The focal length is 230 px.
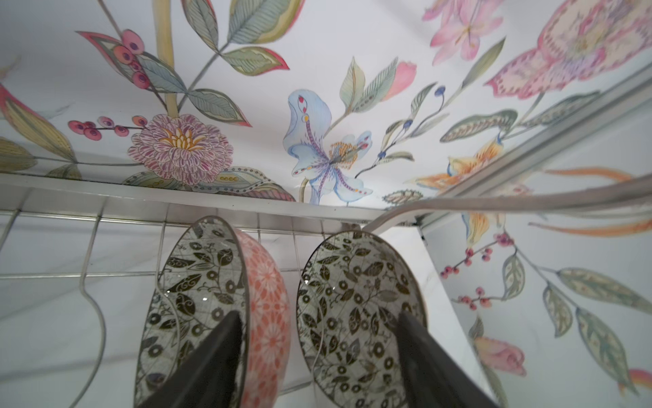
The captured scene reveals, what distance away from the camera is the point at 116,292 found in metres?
0.172

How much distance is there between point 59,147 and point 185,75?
12.6 cm

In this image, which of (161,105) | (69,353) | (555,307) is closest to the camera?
(69,353)

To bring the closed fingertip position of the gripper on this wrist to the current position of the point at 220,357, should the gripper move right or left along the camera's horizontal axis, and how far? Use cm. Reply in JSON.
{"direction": "left", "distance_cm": 3.0}

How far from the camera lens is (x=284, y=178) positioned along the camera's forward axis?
0.316 meters

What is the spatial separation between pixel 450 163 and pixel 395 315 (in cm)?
29.0

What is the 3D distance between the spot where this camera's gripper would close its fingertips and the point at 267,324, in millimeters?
21

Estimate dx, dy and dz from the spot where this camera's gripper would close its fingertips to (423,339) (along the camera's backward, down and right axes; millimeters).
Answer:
(20, -6, 36)

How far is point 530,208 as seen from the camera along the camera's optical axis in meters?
0.140

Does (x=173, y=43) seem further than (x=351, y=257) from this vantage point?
No

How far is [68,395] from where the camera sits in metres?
0.138

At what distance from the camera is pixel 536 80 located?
0.885 feet

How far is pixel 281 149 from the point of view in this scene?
0.899 ft

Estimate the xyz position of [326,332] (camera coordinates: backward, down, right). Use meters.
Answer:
(-0.212, 0.121, 0.009)

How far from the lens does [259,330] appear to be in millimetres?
92

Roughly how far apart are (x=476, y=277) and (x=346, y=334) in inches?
13.88

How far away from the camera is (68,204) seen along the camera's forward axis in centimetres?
15.3

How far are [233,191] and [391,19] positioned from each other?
241mm

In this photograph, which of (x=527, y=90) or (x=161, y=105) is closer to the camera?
(x=161, y=105)

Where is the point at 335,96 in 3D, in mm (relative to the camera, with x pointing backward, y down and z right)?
(-234, -93, 19)

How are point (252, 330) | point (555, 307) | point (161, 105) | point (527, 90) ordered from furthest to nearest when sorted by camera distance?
point (555, 307), point (527, 90), point (161, 105), point (252, 330)

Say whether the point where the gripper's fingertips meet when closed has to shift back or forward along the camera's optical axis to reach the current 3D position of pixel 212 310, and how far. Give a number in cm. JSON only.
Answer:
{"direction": "forward", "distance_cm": 7.5}

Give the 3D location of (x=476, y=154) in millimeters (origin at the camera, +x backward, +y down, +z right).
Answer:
(-377, -60, 264)

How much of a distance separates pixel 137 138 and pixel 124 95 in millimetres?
41

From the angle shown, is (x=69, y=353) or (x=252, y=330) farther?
(x=69, y=353)

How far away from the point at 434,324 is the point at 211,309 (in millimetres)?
325

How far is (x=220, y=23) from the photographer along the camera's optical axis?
0.160 metres
